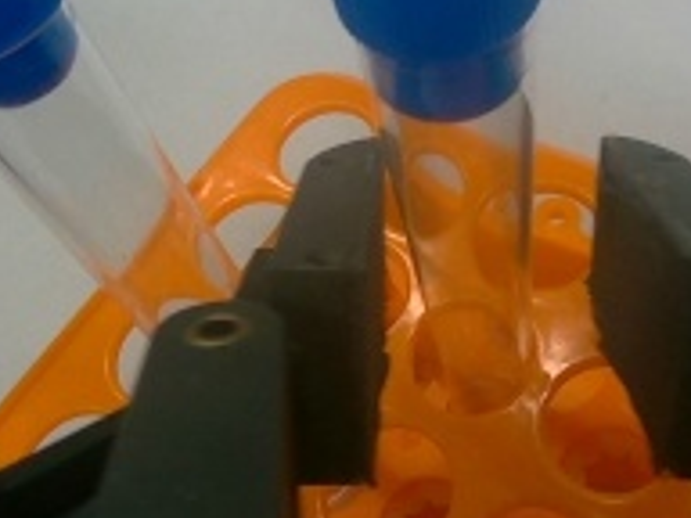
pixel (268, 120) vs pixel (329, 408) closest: pixel (329, 408)
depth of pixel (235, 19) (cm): 25
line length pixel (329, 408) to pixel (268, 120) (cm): 9
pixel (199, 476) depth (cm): 6
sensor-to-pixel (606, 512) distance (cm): 10
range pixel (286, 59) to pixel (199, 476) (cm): 19
